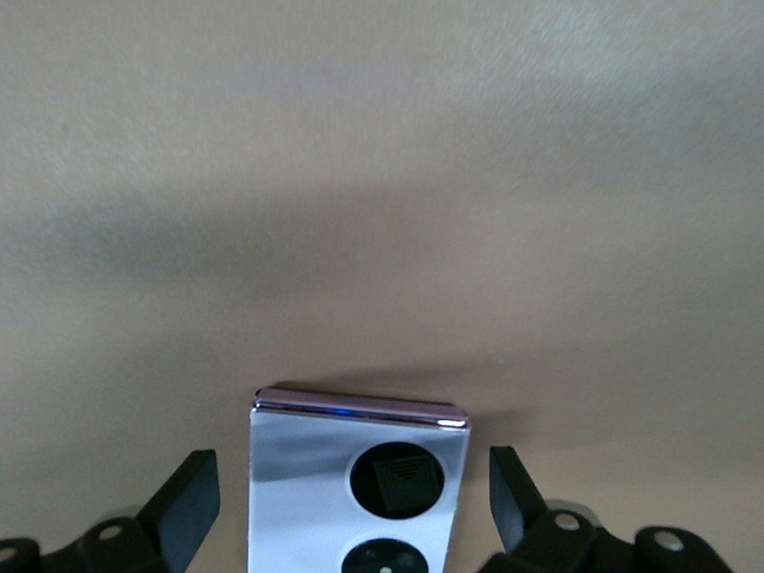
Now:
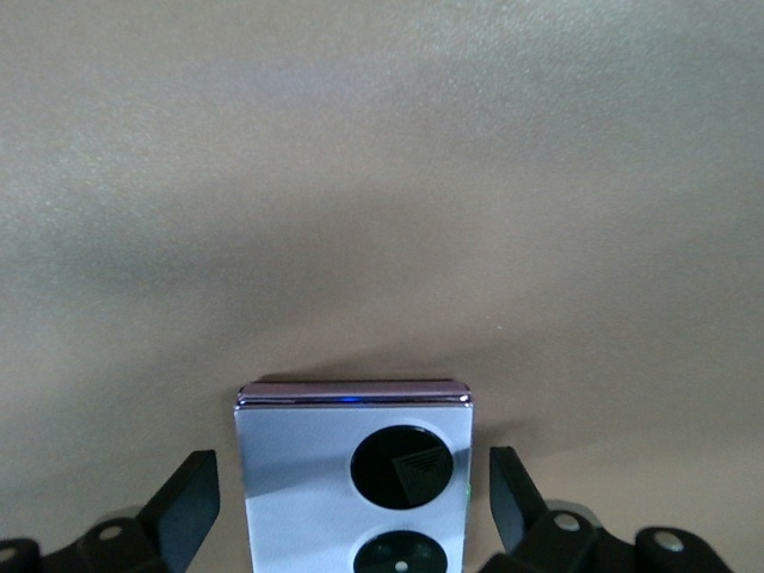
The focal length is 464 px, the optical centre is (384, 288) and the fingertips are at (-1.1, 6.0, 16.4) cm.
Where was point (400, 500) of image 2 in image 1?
[391, 511]
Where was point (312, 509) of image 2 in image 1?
[309, 511]
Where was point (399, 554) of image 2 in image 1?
[385, 560]
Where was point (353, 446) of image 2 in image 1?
[355, 457]
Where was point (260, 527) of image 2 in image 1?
[260, 524]
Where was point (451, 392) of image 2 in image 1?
[450, 416]
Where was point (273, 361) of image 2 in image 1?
[288, 368]
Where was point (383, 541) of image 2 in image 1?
[372, 547]
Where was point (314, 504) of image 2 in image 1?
[312, 507]
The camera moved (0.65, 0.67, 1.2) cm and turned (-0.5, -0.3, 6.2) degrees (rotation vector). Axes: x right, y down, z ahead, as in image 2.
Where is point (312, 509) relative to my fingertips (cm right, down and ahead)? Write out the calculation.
In image 1: (309, 511)
Lens distortion: small
With the camera's turn undone = (309, 511) rotated by (0.5, 0.3, -6.2) degrees = (336, 513)
Parallax in x = 336 − 312 = 24 px
Pixels from centre = 336 − 384 = -48 px
Depth = (focal length × move right − pixels from centre × move ahead) ÷ parallax = (464 × 0.65 − (-48) × 1.2) ÷ 24 = (301.6 − (-57.6)) ÷ 24 = 359.2 ÷ 24 = 15.0 cm
Right of the camera = (x − centre x) × depth ÷ focal length = (312 − 384) × 15.0 ÷ 464 = -2.3 cm
Down from the camera = (y − centre y) × depth ÷ focal length = (509 − 288) × 15.0 ÷ 464 = 7.1 cm
Offset = (right, down, depth) − fingertips = (-2.3, 7.1, 15.0) − (-1.1, 6.0, 16.4) = (-1.2, 1.1, -1.4) cm
Between the fingers? maybe
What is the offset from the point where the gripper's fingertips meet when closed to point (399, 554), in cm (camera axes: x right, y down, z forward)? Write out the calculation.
In image 1: (385, 560)
Lens distortion: small
With the camera's turn undone = (385, 560) rotated by (0.5, 0.3, -6.2) degrees = (416, 553)
Parallax in x = 416 − 399 = 17 px
Pixels from centre = 416 − 384 = 32 px
Depth = (focal length × move right − pixels from centre × move ahead) ÷ parallax = (464 × 0.65 − 32 × 1.2) ÷ 17 = (301.6 − 38.4) ÷ 17 = 263.2 ÷ 17 = 15.5 cm
Right of the camera = (x − centre x) × depth ÷ focal length = (399 − 384) × 15.5 ÷ 464 = 0.5 cm
Down from the camera = (y − centre y) × depth ÷ focal length = (554 − 288) × 15.5 ÷ 464 = 8.9 cm
Offset = (right, down, depth) − fingertips = (0.5, 8.9, 15.5) − (-1.1, 6.0, 16.4) = (1.6, 2.9, -0.9) cm
Between the fingers? no
